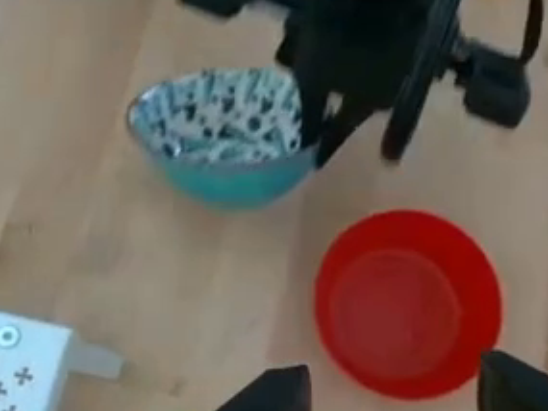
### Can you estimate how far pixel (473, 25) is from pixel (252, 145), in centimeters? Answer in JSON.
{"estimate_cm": 24}

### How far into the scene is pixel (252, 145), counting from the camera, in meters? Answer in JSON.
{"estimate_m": 0.37}

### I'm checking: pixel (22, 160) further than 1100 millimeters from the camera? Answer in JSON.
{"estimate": false}

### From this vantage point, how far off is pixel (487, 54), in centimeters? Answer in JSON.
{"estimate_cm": 33}

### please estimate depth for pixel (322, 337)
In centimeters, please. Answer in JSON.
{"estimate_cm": 38}

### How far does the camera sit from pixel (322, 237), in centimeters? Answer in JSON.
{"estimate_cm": 44}

